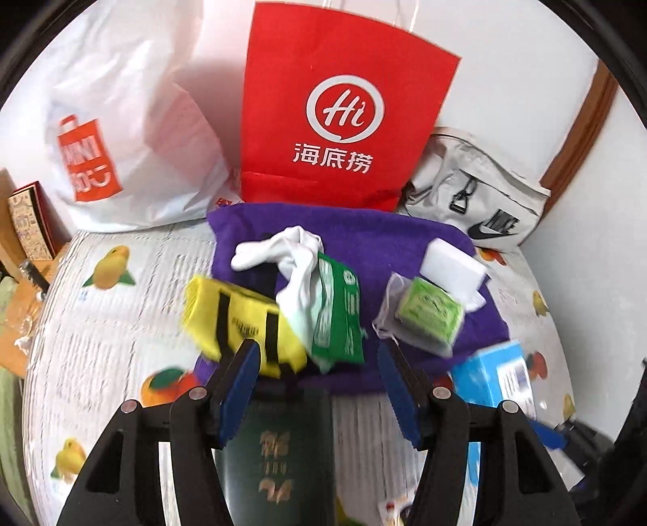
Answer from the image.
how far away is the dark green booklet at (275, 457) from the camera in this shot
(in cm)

around 12.4 cm

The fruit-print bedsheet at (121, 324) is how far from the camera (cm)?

around 19.7 cm

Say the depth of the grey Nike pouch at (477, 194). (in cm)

around 31.8 cm

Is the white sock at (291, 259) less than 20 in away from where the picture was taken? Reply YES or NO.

YES

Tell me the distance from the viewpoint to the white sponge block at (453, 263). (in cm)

around 27.4 cm

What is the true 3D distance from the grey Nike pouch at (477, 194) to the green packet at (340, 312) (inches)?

around 11.6 in

